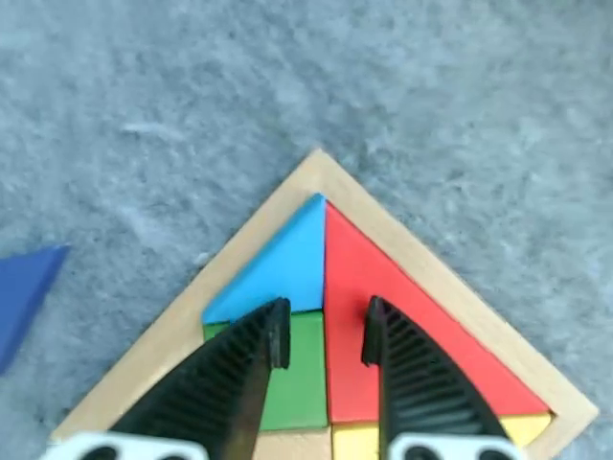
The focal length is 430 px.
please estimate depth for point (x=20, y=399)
5.3 in
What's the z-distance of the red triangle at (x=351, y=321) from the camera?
5.0 in
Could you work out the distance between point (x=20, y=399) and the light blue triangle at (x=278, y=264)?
3.7 in
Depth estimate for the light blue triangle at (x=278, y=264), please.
4.8 in
